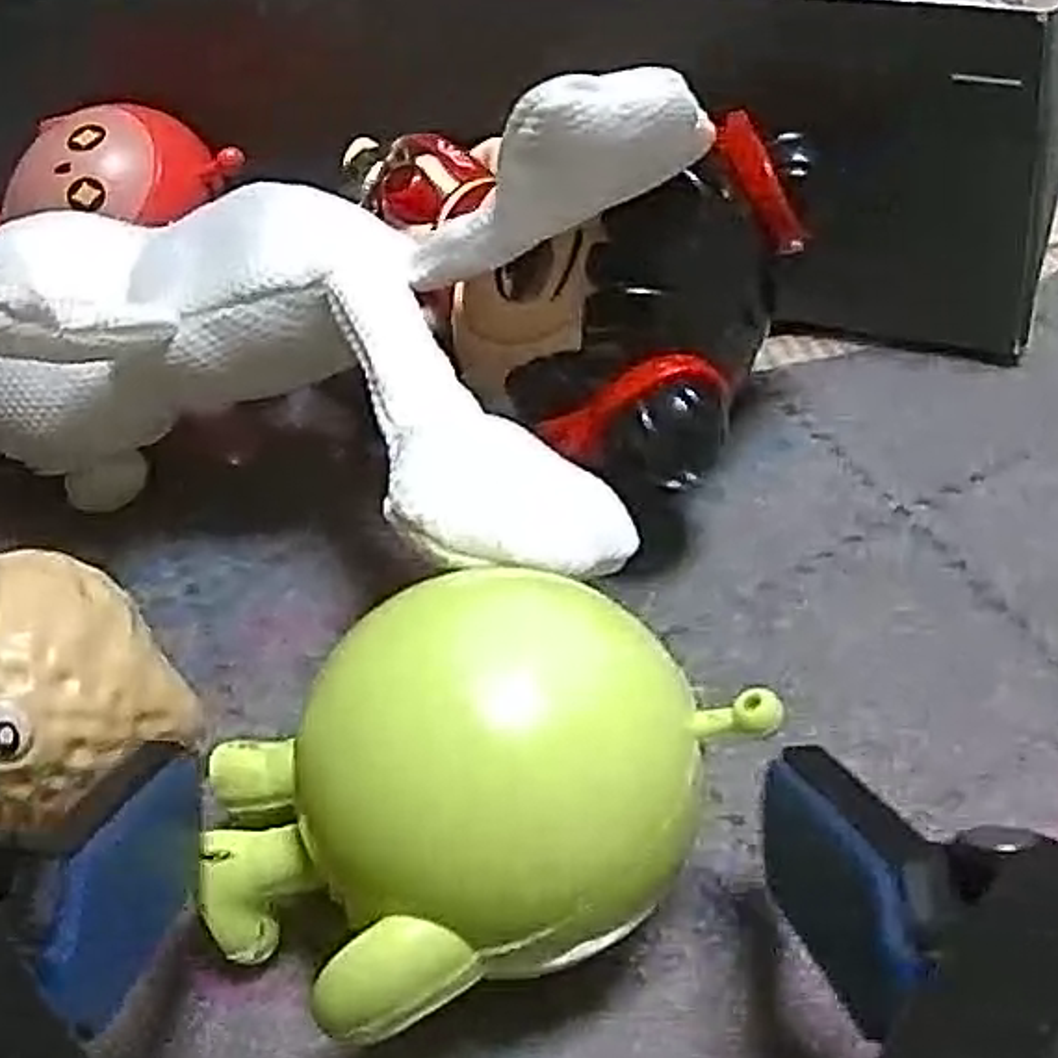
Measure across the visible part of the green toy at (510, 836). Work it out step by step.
Actual size ~ 4.7 cm
Edge pixels: (340, 642), (606, 946)
Apparent size = sqrt((606 - 340)**2 + (946 - 642)**2) = 404 px
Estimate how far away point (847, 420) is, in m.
0.25
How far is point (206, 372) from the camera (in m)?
0.22
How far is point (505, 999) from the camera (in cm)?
16.7
